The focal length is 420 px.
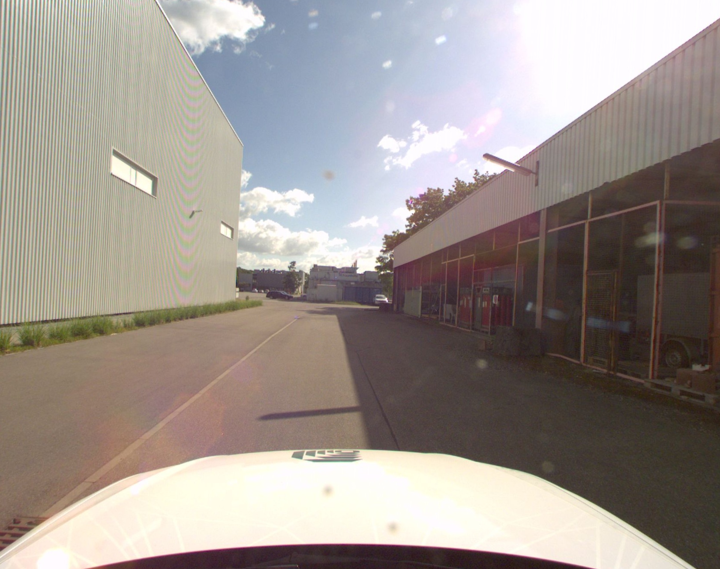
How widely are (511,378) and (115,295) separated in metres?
15.1

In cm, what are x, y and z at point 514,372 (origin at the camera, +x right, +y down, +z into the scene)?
(307, 177, 876)

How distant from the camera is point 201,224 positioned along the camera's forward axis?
2642 centimetres

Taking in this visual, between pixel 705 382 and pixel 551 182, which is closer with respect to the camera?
pixel 705 382

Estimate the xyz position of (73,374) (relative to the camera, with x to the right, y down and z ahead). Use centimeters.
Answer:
(-476, 146, 639)

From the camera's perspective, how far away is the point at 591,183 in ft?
31.4

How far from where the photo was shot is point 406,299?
108ft

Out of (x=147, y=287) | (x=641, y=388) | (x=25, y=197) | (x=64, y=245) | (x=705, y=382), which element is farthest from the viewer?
(x=147, y=287)

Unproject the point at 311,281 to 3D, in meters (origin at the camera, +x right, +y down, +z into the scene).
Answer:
(-8.84, -0.50, 71.64)

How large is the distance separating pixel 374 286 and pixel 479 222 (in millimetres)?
50303

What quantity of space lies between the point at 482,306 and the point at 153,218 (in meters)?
15.6

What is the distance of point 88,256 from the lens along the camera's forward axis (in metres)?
14.0

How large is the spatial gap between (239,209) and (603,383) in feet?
112

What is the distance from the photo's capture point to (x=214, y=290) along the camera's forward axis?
30000mm

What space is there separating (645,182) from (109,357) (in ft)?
52.1

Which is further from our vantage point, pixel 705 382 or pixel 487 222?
pixel 487 222

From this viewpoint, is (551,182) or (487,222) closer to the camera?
(551,182)

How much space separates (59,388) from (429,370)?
21.3 ft

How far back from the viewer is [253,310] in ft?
97.1

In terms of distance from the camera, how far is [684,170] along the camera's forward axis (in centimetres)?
1280

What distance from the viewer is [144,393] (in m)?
5.73

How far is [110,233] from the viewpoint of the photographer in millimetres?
15419

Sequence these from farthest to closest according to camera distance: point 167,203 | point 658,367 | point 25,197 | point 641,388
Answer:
point 167,203 → point 25,197 → point 658,367 → point 641,388
